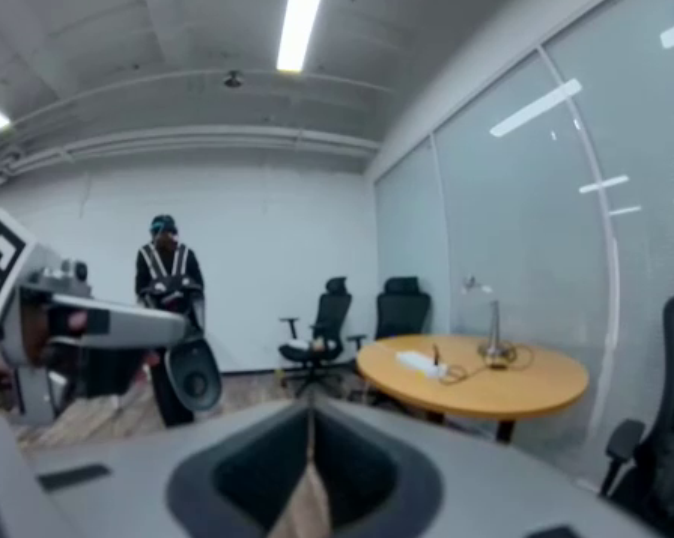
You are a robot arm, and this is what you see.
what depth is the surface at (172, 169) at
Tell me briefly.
The surface at (172, 169) sits 230.9 cm from the camera.
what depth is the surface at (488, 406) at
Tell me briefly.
The surface at (488, 406) sits 47.5 cm from the camera.
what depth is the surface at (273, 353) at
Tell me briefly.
The surface at (273, 353) sits 247.5 cm from the camera.
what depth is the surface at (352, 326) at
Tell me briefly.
The surface at (352, 326) sits 276.0 cm from the camera.
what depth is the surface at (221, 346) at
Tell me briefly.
The surface at (221, 346) sits 230.7 cm from the camera.
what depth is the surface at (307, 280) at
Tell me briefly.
The surface at (307, 280) sits 266.8 cm from the camera.
